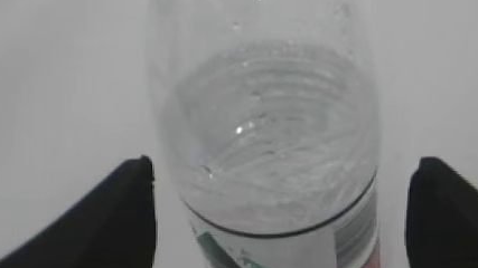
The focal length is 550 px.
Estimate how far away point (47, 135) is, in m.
0.356
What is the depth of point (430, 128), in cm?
32.6
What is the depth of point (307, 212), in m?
0.141
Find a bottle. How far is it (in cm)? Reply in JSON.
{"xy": [243, 163], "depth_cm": 13.2}
